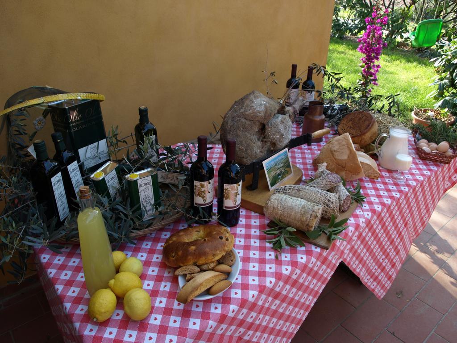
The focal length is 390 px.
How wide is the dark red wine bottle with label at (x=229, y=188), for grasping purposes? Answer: 7.6 centimeters
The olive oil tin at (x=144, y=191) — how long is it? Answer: 16.2 centimeters
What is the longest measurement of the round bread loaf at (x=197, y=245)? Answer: 22.3 centimeters
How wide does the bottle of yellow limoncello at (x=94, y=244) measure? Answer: 7.8 centimeters
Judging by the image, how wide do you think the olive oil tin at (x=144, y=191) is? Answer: 9.8 centimeters
